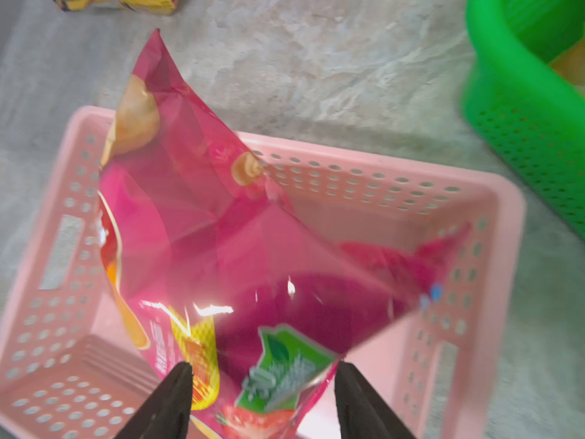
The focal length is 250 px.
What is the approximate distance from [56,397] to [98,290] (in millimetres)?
98

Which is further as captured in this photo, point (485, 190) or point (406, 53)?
point (406, 53)

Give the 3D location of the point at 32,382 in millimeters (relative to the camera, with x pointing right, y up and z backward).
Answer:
(-251, -147, -202)

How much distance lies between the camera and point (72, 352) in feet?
0.772

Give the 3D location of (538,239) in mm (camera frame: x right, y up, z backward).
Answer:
(195, -16, -223)

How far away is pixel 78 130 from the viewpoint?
0.685 feet

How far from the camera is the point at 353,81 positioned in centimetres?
26.9

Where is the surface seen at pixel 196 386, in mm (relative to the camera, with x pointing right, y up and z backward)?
(-39, -63, -93)

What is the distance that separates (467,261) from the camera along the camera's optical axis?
16.7 cm

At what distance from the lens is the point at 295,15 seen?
29.4cm

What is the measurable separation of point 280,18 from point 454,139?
0.225m

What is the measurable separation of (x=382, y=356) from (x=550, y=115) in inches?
7.13

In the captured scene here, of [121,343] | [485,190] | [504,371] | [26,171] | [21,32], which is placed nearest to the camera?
[485,190]

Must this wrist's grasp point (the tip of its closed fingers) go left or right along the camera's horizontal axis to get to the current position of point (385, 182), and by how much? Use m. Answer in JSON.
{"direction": "right", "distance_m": 0.076}

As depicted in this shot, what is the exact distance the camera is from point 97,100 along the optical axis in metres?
0.325

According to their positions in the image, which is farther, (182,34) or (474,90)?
(182,34)

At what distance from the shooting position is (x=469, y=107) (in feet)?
0.742

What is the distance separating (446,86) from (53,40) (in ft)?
1.827

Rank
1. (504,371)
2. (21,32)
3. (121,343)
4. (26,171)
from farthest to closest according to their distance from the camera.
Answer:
(21,32) → (26,171) → (121,343) → (504,371)

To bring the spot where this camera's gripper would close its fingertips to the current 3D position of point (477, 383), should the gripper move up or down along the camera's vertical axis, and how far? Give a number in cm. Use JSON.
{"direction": "down", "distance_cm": 2.5}

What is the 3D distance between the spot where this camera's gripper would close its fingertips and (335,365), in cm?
2.9

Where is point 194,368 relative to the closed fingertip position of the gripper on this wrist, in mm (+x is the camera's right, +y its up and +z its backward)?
(-28, 0, 1)

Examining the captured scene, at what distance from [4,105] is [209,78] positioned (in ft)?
1.202

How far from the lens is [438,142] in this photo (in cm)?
24.7

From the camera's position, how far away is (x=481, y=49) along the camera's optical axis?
0.521ft

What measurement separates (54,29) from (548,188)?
648 mm

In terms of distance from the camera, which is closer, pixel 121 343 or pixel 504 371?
pixel 504 371
